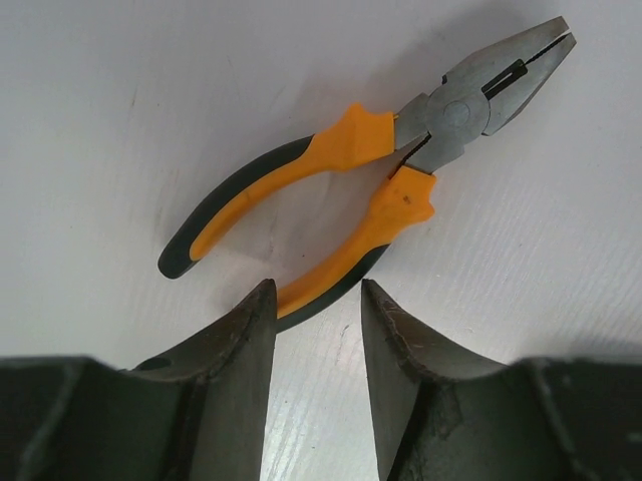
How far should the end effector advance along its axis to be level with the pliers?
A) 2 cm B) 3 cm
B
If I wanted my jaws lined up with the pliers, how far would I slide sideways?
A) left by 5 cm B) right by 5 cm
B
